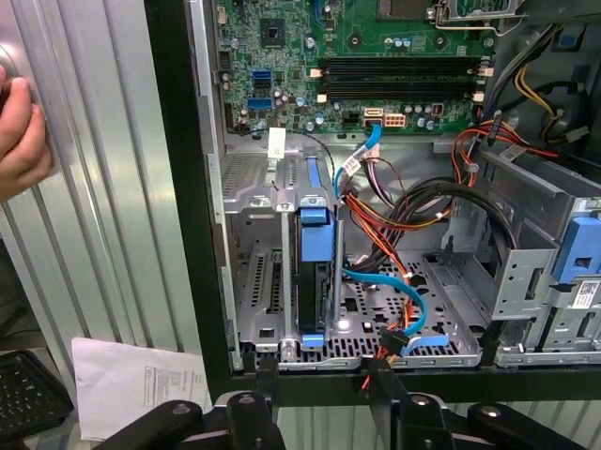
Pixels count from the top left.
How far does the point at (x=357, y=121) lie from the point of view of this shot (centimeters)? 34.3
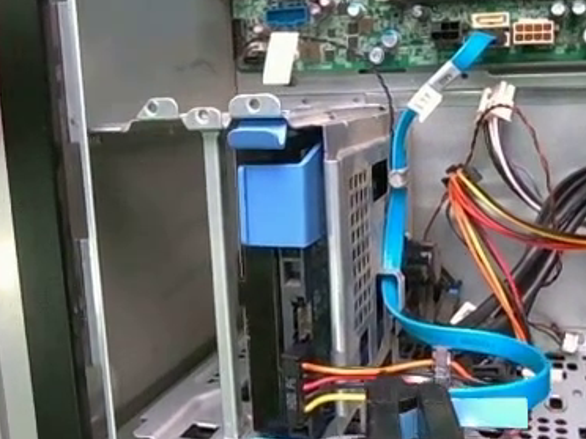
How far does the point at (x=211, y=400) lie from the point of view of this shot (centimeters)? 26.1
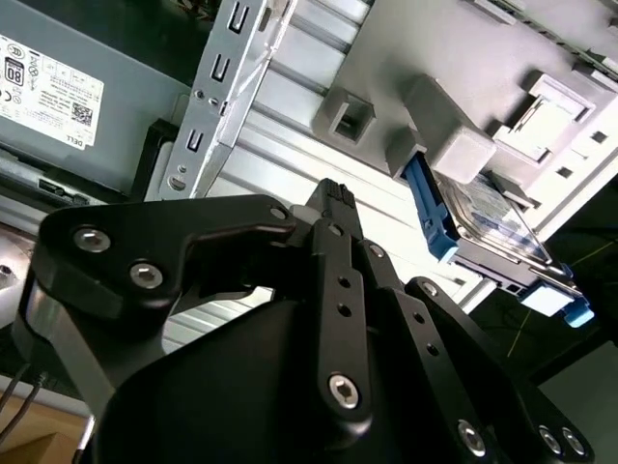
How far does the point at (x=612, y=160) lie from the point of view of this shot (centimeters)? 35.7
